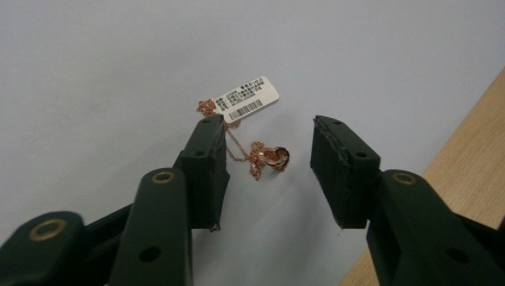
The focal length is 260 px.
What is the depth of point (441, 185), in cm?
12.6
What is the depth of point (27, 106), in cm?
11.3
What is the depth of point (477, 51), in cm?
16.0
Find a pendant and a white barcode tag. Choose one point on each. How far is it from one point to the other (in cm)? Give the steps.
Pendant: pixel (269, 159), depth ≈ 11.7 cm
White barcode tag: pixel (248, 100), depth ≈ 12.6 cm
Offset across the image ≈ 3.0 cm
Depth offset = 12.6 - 11.7 = 0.9 cm
Total distance = √(offset across the image² + depth offset²) = √(3.0² + 0.9²) = 3.1 cm
